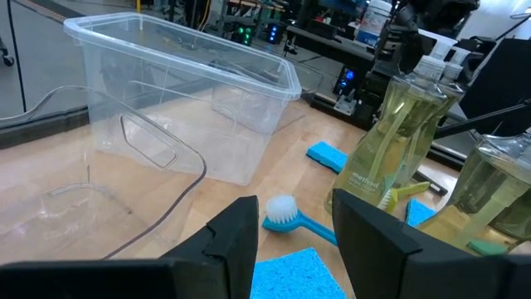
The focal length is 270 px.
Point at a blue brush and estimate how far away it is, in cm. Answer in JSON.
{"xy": [286, 218], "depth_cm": 29.7}
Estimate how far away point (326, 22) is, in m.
1.171
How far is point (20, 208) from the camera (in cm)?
24.4
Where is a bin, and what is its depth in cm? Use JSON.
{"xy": [214, 88], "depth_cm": 29.1}
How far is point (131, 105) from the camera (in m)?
0.315
